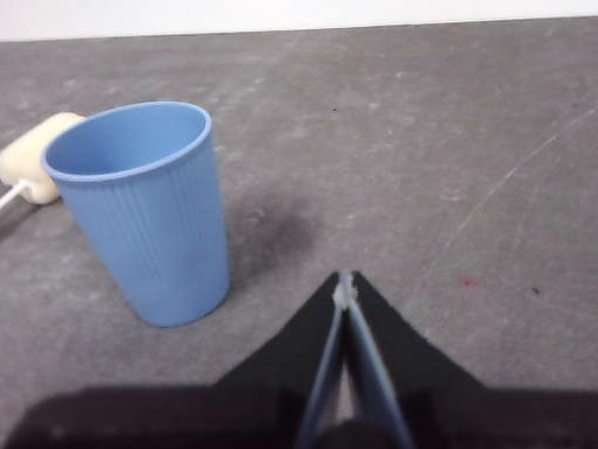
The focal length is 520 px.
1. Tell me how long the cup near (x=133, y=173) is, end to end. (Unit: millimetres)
About 121 millimetres.
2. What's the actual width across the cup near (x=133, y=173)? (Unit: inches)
Close to 2.7 inches.
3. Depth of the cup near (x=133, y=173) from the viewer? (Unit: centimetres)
Maybe 22.9 centimetres.
